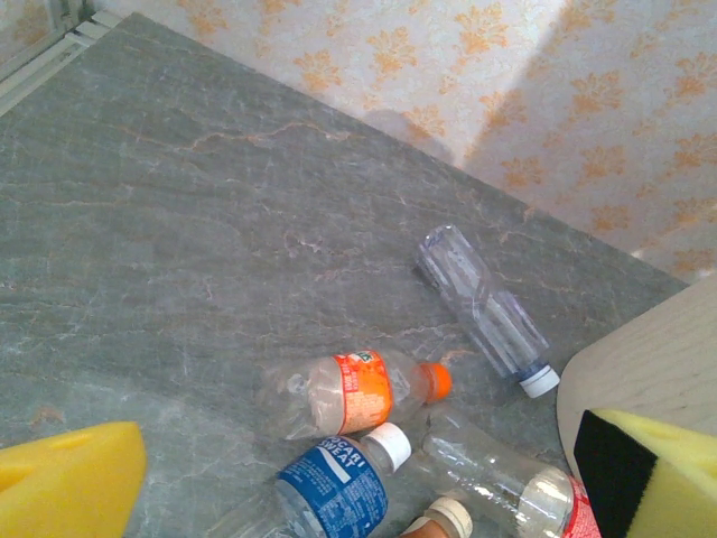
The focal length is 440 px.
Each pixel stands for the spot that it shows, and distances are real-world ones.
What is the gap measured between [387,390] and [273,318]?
116mm

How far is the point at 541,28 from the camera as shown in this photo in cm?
43.5

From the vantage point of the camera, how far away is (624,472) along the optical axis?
0.08m

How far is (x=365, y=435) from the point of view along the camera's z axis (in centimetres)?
31.7

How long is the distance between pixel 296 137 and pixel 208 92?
0.11m

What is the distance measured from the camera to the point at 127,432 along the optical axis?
9.0cm

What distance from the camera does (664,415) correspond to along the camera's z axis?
32.2 centimetres

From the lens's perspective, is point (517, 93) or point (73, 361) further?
point (517, 93)

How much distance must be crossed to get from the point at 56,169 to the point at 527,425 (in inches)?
18.82

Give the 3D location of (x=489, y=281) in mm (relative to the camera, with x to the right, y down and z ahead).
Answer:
(128, 11, 416)

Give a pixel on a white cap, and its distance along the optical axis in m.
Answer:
(540, 382), 0.395 m

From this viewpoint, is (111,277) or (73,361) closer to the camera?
(73,361)

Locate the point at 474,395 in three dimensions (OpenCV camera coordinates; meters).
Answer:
(0.113, 0.116, 0.408)

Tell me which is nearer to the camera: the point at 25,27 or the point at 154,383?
the point at 154,383

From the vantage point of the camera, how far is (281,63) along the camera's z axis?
52.4cm

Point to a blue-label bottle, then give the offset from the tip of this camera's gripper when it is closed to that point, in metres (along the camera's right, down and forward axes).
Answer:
(337, 488), offset (-0.010, 0.095, 0.168)

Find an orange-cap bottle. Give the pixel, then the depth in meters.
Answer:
(353, 392), 0.306 meters

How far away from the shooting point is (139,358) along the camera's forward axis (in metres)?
0.32

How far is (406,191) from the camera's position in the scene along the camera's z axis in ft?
1.71

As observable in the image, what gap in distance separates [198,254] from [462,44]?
0.35 metres
